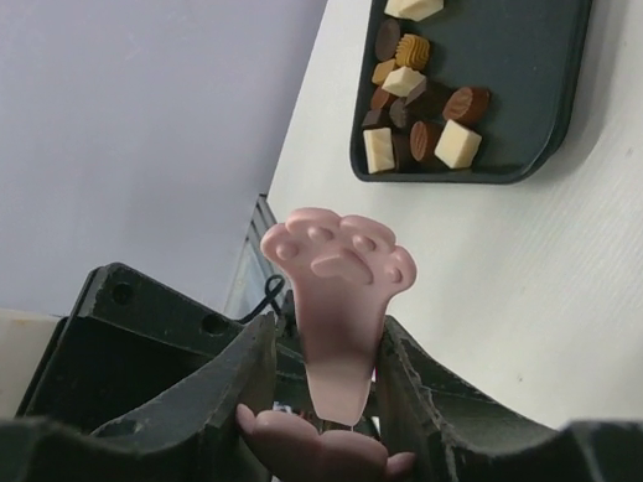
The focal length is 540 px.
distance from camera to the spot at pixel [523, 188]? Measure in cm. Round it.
Approx. 33 cm.
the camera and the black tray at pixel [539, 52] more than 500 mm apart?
Nope.
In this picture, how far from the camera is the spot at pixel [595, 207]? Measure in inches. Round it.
Approx. 11 in.
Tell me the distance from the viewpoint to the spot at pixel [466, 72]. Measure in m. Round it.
Approx. 0.39 m.
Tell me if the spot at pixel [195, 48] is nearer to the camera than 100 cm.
Yep.
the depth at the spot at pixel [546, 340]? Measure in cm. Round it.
Approx. 30 cm.
